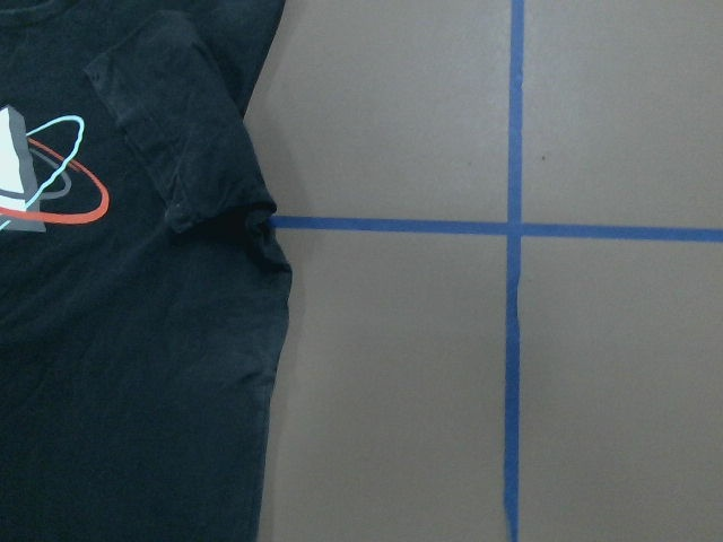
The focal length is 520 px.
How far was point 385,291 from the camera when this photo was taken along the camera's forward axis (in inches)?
15.22

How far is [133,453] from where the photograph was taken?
38.0 centimetres

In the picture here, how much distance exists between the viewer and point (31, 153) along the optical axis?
441 mm

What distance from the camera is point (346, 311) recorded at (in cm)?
38.8

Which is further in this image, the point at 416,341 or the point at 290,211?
the point at 290,211

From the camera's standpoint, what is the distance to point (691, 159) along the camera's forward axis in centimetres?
37.9

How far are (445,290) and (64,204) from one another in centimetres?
31.5

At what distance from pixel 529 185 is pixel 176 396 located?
0.30 meters

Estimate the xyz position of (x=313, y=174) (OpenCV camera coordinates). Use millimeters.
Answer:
(-39, -75, 415)

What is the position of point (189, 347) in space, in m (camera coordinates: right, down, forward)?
(-0.130, 0.058, 0.390)

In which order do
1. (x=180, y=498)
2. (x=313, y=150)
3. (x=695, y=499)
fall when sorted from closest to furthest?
1. (x=695, y=499)
2. (x=180, y=498)
3. (x=313, y=150)

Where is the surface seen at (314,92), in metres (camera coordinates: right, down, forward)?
(-0.040, -0.146, 0.430)

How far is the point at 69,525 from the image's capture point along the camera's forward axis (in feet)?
1.23

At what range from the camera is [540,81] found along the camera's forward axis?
0.41 meters

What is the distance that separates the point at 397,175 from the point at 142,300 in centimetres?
21.7

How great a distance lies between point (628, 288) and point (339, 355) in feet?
0.69

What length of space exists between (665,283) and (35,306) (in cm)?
47.0

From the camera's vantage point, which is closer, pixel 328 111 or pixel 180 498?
pixel 180 498

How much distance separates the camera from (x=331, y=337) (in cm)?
38.5

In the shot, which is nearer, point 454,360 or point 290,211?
point 454,360

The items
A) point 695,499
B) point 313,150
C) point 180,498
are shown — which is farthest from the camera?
point 313,150

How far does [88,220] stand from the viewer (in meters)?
0.42

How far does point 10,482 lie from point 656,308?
0.48m
